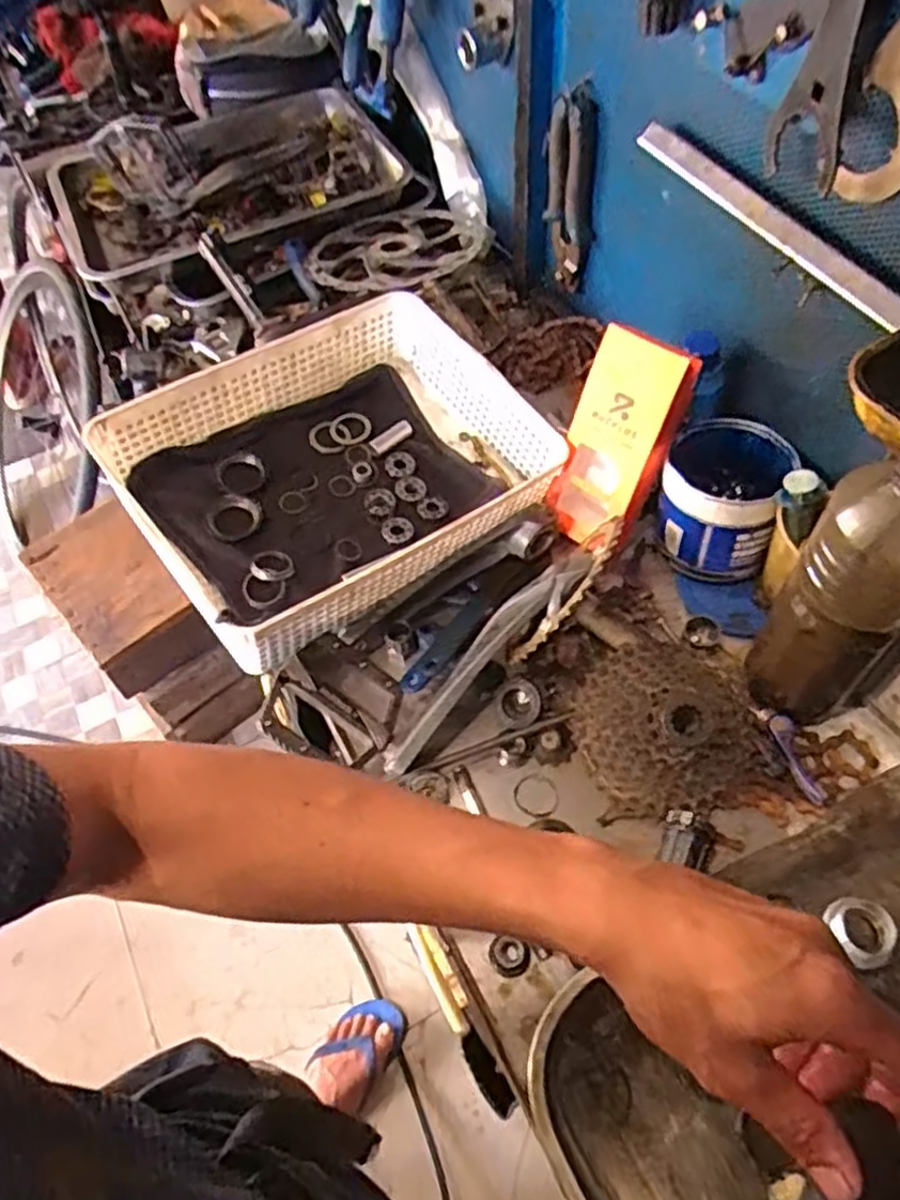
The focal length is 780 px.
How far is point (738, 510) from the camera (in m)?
0.615
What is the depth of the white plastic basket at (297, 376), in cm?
68.1
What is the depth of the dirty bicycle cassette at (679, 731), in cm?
57.6
